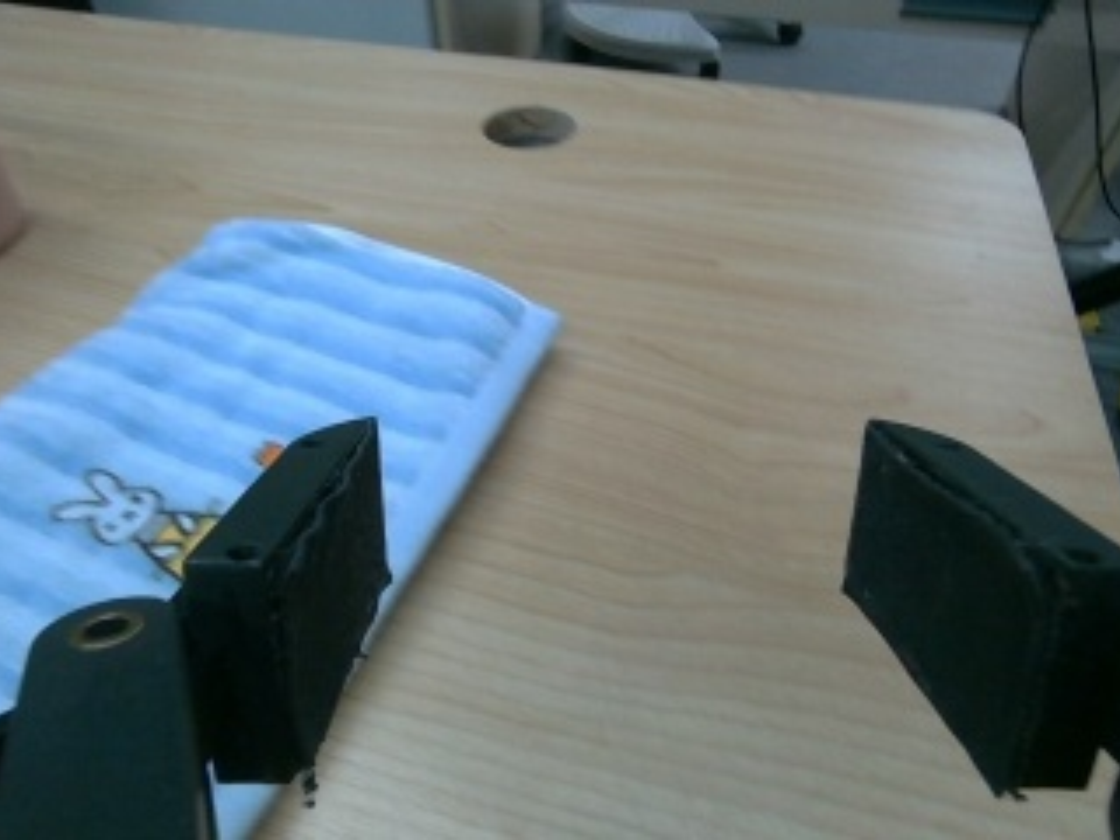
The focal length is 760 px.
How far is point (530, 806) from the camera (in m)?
0.168
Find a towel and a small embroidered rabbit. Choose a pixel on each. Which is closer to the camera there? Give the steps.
Towel: at (309, 327), depth ≈ 25.9 cm
Small embroidered rabbit: at (127, 516), depth ≈ 20.7 cm
Comparison: 20.7 < 25.9
Closer to the camera: small embroidered rabbit
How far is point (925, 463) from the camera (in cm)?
8.4
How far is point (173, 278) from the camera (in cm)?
27.8
